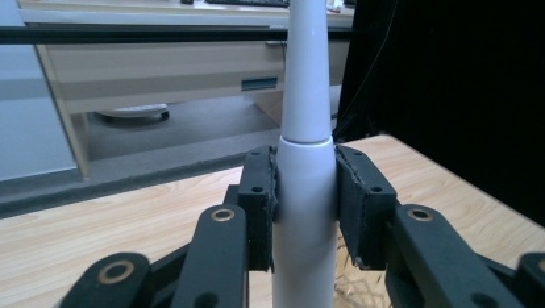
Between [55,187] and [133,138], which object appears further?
[133,138]

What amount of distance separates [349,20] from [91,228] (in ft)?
4.669

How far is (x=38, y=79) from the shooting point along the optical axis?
1037 millimetres

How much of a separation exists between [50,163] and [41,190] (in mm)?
114

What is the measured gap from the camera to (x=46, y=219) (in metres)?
0.369

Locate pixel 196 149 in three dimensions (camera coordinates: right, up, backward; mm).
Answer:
(-411, 25, -1552)

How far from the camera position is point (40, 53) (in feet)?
3.321

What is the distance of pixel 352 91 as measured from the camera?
4.813 ft

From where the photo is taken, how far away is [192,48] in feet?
4.086

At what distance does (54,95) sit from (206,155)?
0.688m

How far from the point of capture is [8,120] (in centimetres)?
105.4

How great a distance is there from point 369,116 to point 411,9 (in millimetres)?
511

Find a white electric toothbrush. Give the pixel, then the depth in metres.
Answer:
[304, 194], 0.091 metres

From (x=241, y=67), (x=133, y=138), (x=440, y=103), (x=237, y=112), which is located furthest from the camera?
(x=237, y=112)

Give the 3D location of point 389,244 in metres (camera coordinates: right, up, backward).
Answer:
(0.030, -0.023, -0.074)

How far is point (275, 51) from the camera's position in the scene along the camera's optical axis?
1446mm

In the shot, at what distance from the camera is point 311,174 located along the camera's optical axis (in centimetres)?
9.0

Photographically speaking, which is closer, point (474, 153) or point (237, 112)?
point (474, 153)
